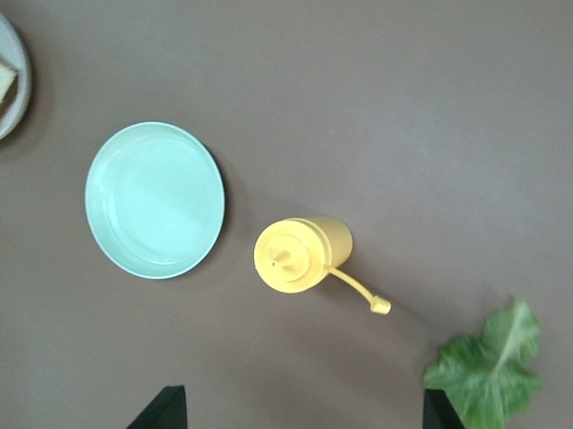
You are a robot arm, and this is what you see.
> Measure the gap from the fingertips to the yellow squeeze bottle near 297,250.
about 0.175 m
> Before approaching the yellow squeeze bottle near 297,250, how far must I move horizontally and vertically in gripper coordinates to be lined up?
0.019 m to the left, 0.042 m up
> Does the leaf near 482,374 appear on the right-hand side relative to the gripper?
yes
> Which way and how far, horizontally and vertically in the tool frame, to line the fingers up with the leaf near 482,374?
0.179 m to the right, 0.111 m down
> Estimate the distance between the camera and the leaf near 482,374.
about 0.453 m
